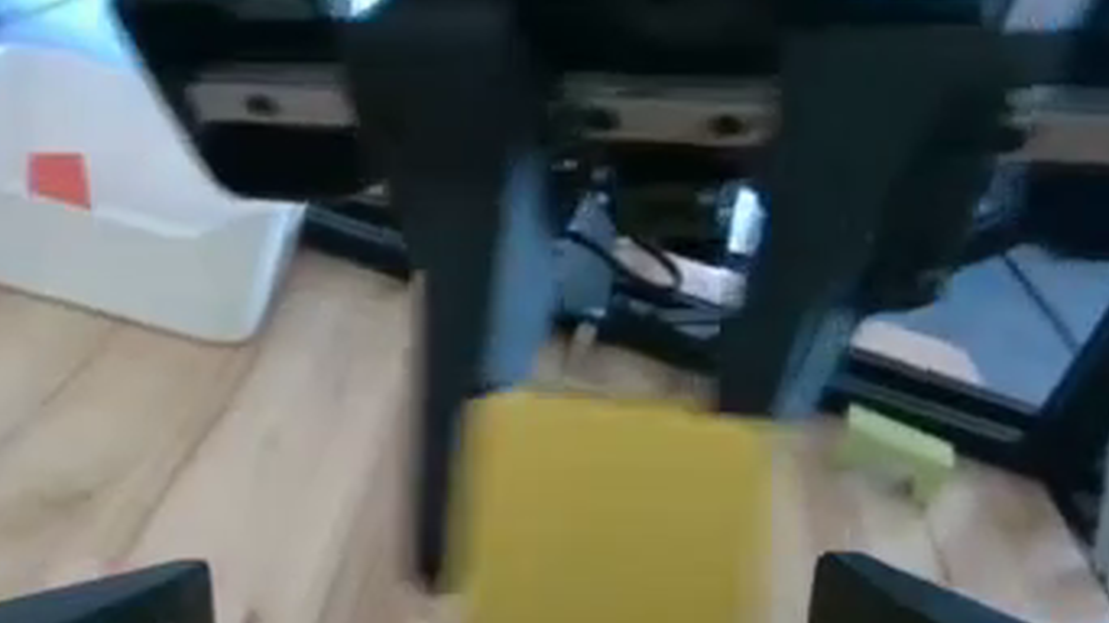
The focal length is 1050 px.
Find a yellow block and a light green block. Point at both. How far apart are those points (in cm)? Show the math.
Yellow block: pixel (614, 491), depth ≈ 10.1 cm
Light green block: pixel (886, 449), depth ≈ 60.1 cm
Gap in the image plane ≈ 25.0 cm
Depth gap = 60.1 − 10.1 = 50.0 cm
Straight-line distance = √(gap in the image plane² + depth gap²) = √(25.0² + 50.0²) = 55.9 cm
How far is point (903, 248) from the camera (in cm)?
15.4
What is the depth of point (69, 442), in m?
0.45
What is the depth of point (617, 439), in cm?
10.2
